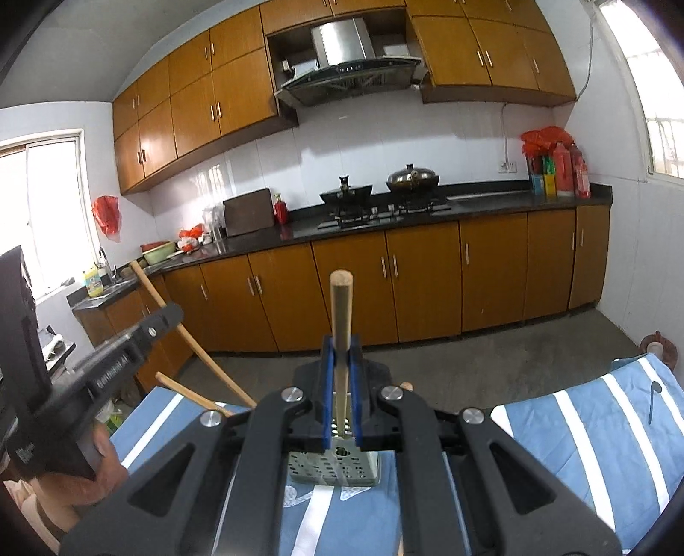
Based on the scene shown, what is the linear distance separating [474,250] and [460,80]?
97.5 centimetres

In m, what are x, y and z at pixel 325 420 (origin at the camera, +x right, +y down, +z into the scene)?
(-0.005, 0.043, 0.072)

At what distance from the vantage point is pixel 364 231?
1.248m

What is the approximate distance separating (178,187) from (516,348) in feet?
9.106

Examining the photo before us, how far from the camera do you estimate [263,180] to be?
69.83 inches

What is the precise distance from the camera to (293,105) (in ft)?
4.705

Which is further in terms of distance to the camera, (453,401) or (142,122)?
(142,122)

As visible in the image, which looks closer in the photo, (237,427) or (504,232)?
(237,427)

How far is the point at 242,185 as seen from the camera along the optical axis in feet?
5.936

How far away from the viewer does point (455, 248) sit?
3.967ft

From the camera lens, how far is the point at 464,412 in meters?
0.066

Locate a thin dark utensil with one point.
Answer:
[656, 388]

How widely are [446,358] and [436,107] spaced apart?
1.590m

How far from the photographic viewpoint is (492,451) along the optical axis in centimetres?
5.3

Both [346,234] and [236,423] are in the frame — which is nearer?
[236,423]

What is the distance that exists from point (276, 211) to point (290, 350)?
3.147 ft

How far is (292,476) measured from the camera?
28.2 centimetres

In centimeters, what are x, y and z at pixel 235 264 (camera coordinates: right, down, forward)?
(-59.7, -7.9, 141.1)
